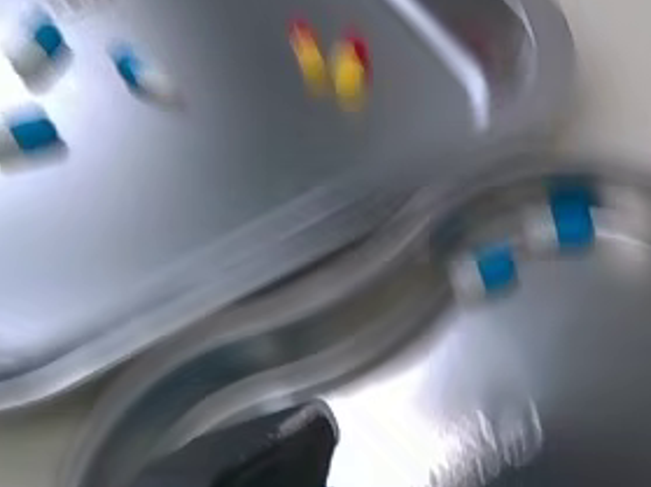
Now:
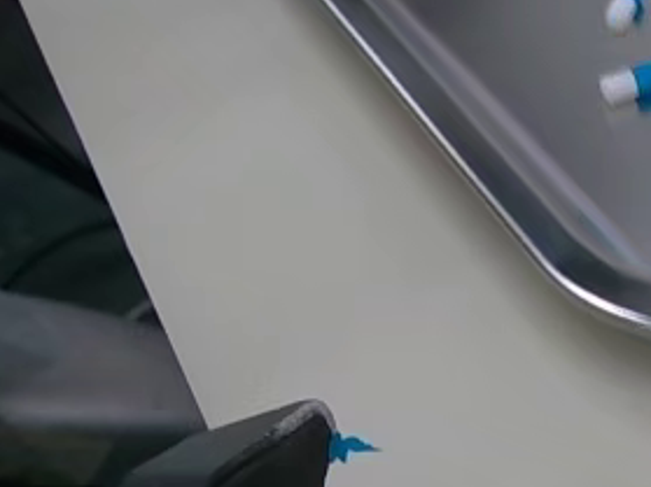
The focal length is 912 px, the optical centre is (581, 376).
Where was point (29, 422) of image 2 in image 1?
out of view
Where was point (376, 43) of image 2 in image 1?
out of view
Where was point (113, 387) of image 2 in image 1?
out of view
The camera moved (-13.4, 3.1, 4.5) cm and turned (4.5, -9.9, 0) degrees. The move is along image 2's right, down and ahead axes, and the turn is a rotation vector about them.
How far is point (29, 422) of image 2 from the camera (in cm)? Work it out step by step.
In image 1: out of view, so can't triangulate
Depth by eye ≈ 38.2 cm
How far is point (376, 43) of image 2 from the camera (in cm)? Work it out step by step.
In image 1: out of view, so can't triangulate
Depth by eye ≈ 24.6 cm
